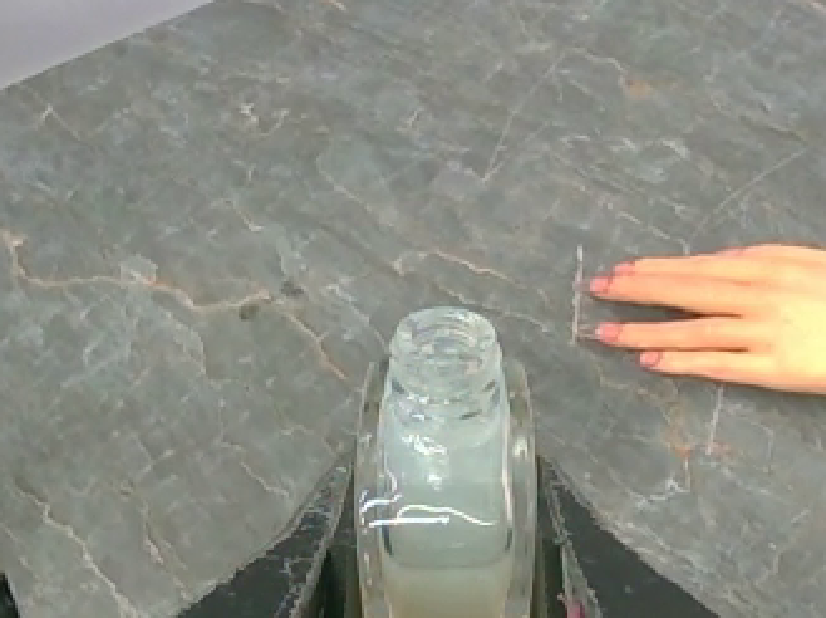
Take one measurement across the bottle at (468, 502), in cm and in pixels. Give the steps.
Physical span ≈ 2.1 cm
Edge pixels: (355, 502), (533, 502)
Span in the image = 533 - 355 = 178 px
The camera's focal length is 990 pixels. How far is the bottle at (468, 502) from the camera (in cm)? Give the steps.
Distance = focal length · physical span / span in the image = 990 · 2.1 / 178 = 11.7 cm
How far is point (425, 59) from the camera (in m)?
0.647
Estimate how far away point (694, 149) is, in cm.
57.8
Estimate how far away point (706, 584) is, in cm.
42.2
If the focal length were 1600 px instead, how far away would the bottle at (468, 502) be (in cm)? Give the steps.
Distance = focal length · physical span / span in the image = 1600 · 2.1 / 178 = 18.9 cm
